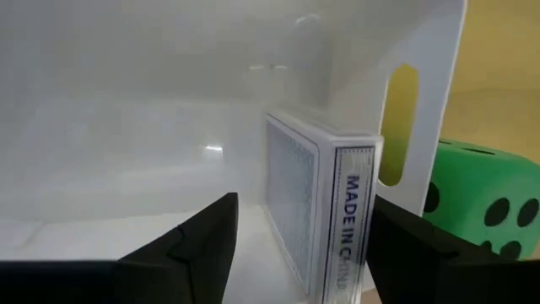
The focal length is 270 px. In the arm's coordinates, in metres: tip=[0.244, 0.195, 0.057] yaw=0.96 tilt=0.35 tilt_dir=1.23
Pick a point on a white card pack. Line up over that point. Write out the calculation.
White card pack: at (323, 157)
Where the gripper would land: (297, 202)
Offset right in the picture: about -0.005 m, ignoring height (the point only appears right of the landing spot because of the viewpoint)
Offset up in the picture: about 0.026 m
Picture right, in the arm's axes = (cos(yaw), sin(yaw)) = (cos(0.96), sin(0.96)) = (0.574, 0.819)
Picture up, in the arm's axes = (-sin(yaw), cos(yaw)) = (-0.819, 0.574)
Move = offset right * picture right + offset up * picture up = -0.005 * (0.574, 0.819) + 0.026 * (-0.819, 0.574) = (-0.024, 0.011) m
New position = tip + move = (0.244, 0.195) + (-0.024, 0.011) = (0.220, 0.206) m
Length of the move = sqrt((-0.024)^2 + 0.011^2) = 0.026 m
Lined up before the move (within 0.02 m)? 0.026 >= 0.02, so no
